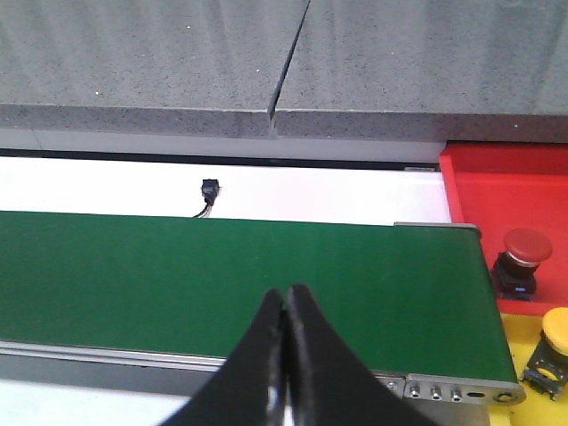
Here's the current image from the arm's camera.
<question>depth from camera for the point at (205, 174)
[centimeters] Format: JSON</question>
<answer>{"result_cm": 61.4}</answer>
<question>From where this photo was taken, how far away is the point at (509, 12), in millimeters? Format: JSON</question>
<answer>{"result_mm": 724}</answer>
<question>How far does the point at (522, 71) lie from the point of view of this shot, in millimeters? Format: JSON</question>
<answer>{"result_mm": 574}</answer>
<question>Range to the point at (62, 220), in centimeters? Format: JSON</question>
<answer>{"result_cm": 46.2}</answer>
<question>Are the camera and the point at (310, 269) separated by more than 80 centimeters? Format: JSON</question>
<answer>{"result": false}</answer>
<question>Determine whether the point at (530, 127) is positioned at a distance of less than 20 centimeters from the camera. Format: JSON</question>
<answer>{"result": false}</answer>
